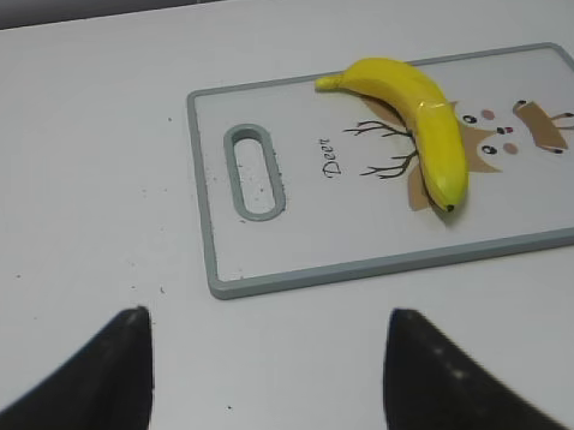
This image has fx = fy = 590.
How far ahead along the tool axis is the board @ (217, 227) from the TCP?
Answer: About 31 centimeters
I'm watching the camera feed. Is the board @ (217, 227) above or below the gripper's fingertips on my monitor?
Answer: Above
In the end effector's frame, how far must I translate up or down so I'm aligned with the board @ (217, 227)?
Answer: 11 centimeters down
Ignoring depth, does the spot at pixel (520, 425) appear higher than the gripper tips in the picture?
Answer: Nope
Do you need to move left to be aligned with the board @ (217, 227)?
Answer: Yep
